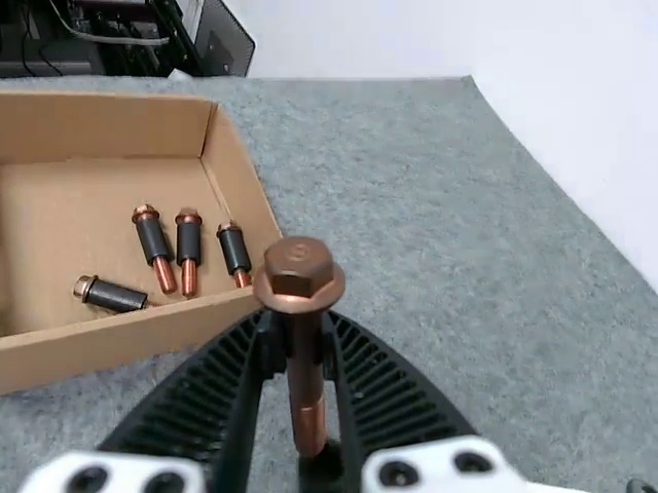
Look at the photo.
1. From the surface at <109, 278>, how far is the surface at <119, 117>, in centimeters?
~13.4 cm
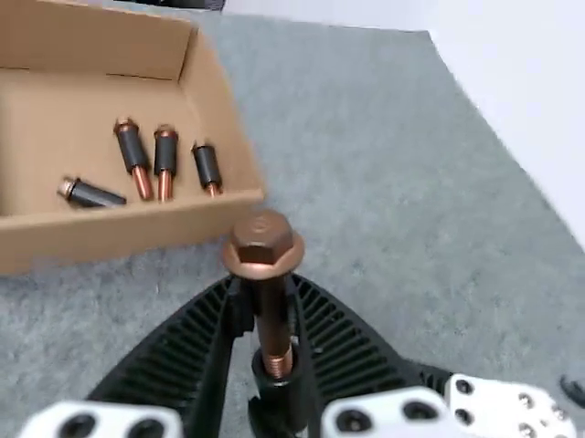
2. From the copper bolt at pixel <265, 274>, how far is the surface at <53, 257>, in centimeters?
~23.0 cm
